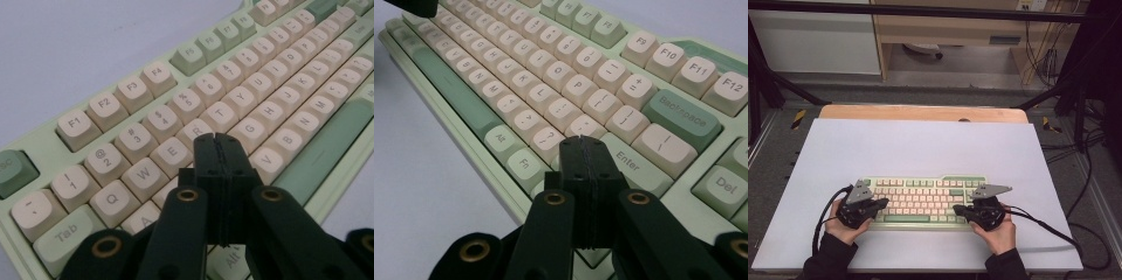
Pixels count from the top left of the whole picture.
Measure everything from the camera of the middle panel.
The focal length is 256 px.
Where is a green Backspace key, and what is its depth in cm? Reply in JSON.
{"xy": [681, 116], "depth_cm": 12.7}
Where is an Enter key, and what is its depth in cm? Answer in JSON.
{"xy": [629, 162], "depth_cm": 12.5}
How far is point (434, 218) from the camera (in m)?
0.160
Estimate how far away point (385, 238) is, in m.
0.158
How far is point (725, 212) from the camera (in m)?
0.108
